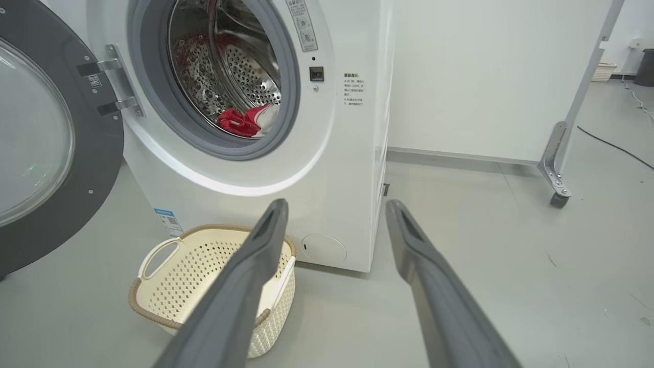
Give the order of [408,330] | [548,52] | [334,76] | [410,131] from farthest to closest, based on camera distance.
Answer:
[410,131] > [548,52] > [408,330] > [334,76]

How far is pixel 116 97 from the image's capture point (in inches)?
17.72

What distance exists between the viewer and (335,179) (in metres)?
0.443

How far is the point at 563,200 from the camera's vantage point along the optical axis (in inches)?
29.51

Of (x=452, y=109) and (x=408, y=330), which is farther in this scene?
(x=452, y=109)

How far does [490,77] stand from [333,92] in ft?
2.179

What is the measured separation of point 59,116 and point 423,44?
0.880 meters

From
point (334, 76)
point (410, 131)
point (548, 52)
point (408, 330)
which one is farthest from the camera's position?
point (410, 131)

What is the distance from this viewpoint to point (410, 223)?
87mm

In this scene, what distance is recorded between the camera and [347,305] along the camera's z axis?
1.761 feet

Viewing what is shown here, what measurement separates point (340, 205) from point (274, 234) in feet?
1.303

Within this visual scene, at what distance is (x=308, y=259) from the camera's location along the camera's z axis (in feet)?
1.944

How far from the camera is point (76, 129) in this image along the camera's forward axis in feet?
1.295

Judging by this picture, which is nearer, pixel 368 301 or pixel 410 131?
pixel 368 301

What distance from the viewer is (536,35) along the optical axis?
667 millimetres

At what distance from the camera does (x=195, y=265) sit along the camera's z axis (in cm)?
57.4

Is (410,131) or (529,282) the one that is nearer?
(529,282)

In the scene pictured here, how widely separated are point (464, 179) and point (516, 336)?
0.564m

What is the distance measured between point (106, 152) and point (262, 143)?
0.925ft

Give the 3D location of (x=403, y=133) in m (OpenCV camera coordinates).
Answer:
(0.299, -0.183, 0.967)

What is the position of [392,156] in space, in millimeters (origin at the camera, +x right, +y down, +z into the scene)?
(289, -109, 1083)

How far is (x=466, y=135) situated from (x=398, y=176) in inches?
10.78

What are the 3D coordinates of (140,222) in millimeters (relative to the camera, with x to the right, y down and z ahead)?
(-600, 134, 809)
